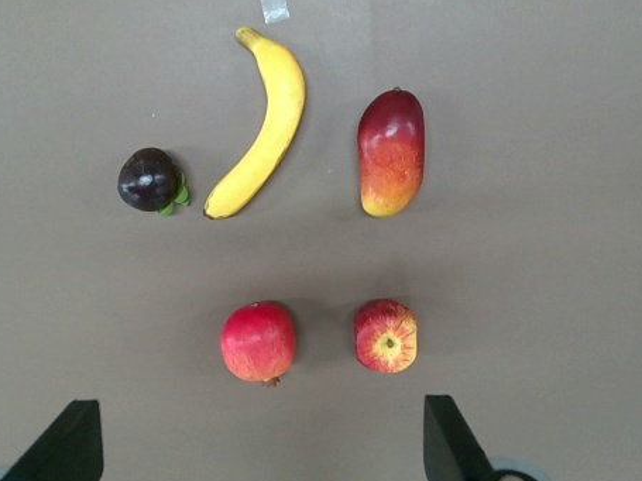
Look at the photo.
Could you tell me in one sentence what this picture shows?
Several pieces of what look like fruit, or models of it, are spread out on a plain grey-brown surface, with two dark gripper fingers at the bottom edge.

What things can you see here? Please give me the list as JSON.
["banana", "mango", "pomegranate", "red and yellow apple", "dark purple round fruit with a green leafy top", "piece of pale tape", "two dark gripper fingers"]

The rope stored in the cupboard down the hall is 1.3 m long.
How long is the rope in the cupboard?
The rope is 1.3 m long.

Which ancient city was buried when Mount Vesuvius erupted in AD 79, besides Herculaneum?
Pompeii, in Roman Italy

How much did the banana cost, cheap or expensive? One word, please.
Unknown

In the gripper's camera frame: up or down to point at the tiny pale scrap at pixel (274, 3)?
up

